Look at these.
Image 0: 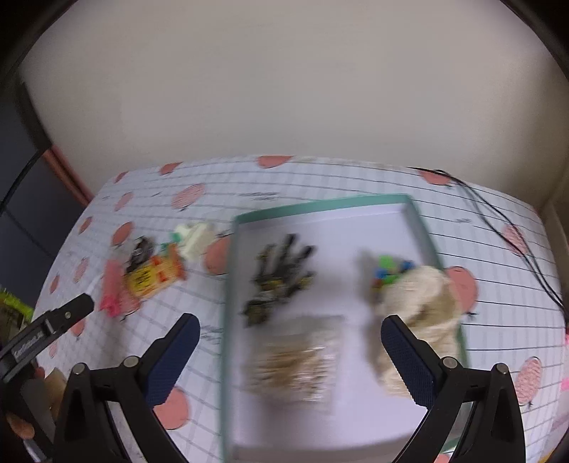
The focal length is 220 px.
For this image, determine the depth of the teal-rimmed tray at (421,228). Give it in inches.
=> The teal-rimmed tray at (421,228) sits about 8.9 inches away.
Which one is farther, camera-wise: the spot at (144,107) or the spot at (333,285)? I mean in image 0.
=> The spot at (144,107) is further.
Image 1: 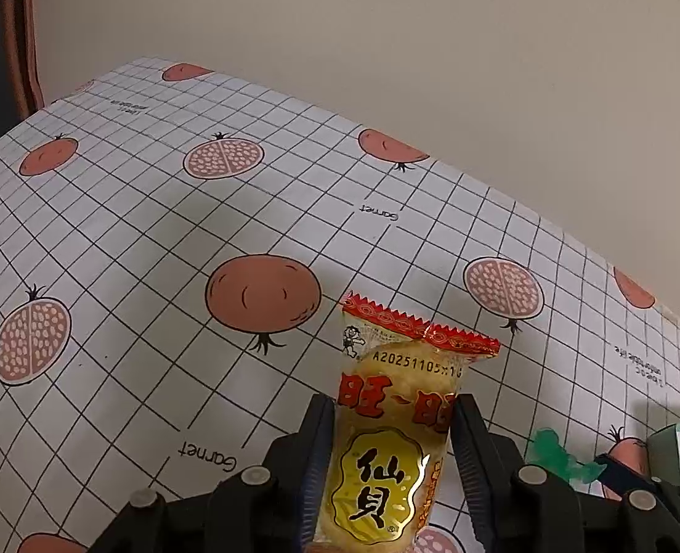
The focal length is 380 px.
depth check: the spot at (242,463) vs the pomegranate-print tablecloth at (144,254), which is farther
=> The pomegranate-print tablecloth at (144,254) is further away.
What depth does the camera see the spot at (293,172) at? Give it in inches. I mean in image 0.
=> Somewhere near 13.8 inches.
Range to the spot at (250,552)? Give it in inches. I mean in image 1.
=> That's 2.1 inches.
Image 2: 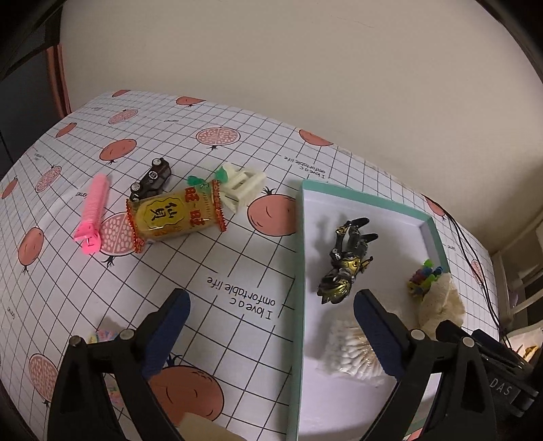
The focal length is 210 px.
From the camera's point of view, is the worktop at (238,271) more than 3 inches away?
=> yes
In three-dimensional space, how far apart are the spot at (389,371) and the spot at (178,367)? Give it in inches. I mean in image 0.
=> The distance is about 6.8 inches.
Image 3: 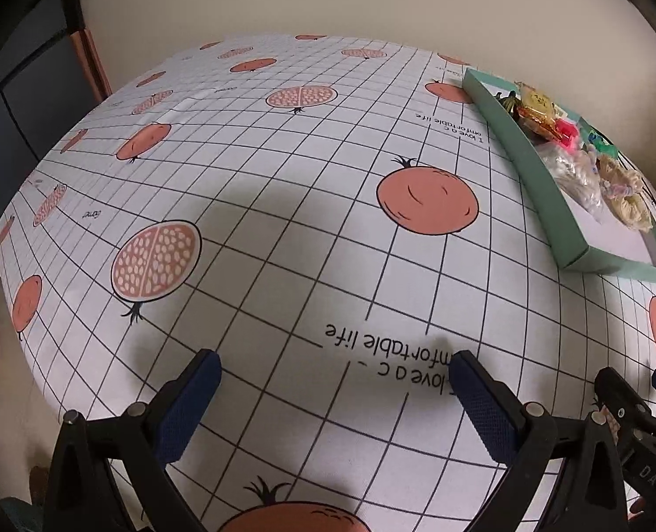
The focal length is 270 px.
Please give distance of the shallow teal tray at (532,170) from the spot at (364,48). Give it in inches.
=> They're about 14.9 inches apart.
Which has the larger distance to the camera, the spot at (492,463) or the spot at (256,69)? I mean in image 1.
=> Farther: the spot at (256,69)
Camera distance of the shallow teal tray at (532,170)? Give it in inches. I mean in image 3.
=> Depth: 6.2 inches.
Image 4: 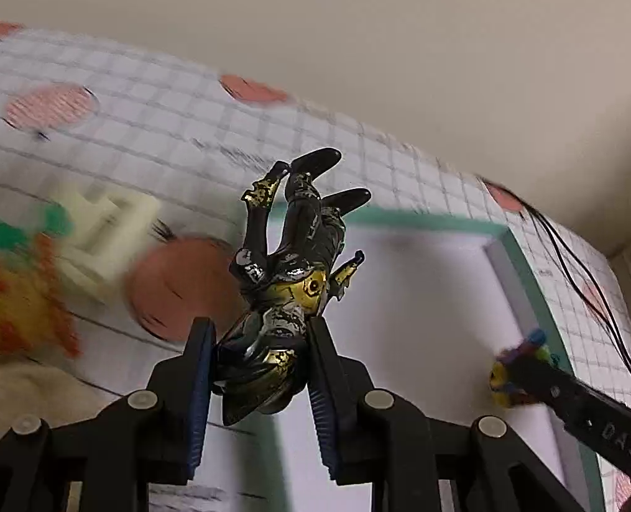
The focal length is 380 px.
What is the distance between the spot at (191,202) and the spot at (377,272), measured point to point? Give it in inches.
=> About 4.8 inches apart.
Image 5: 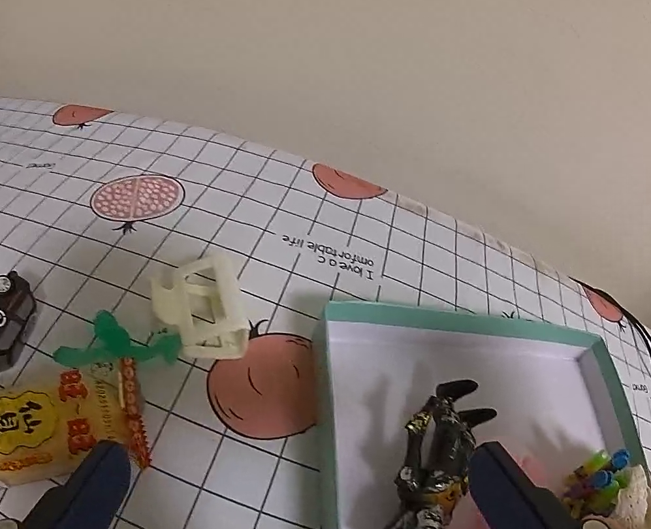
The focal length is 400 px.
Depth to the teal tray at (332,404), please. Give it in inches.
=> Roughly 6.7 inches.
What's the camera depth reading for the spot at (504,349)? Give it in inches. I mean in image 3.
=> Around 4.4 inches.
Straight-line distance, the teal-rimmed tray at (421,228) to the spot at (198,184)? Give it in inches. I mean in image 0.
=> Around 15.3 inches, point to point.
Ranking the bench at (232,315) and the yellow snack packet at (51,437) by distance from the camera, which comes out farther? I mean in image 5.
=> The bench is more distant.
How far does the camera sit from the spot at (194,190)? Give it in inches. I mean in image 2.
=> I'd say 7.6 inches.
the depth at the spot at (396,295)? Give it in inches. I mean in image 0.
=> 6.5 inches or so.
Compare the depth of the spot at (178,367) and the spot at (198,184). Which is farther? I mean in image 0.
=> The spot at (198,184) is the more distant one.
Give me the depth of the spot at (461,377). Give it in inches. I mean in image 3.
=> It's roughly 3.7 inches from the lens.
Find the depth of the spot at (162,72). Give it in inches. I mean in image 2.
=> Maybe 14.6 inches.
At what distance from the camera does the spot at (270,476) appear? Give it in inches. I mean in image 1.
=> 2.9 inches.
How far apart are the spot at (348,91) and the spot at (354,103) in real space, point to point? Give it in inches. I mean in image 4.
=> I'd say 0.6 inches.
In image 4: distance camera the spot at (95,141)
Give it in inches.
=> About 8.5 inches.
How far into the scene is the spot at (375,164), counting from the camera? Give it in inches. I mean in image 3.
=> The camera is 7.0 inches from the spot at (375,164).
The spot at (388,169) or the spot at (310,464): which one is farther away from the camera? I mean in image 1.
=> That would be the spot at (388,169).
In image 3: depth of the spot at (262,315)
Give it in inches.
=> About 4.9 inches.
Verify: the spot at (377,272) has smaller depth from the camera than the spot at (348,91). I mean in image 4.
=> yes
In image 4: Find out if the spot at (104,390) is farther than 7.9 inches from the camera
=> no
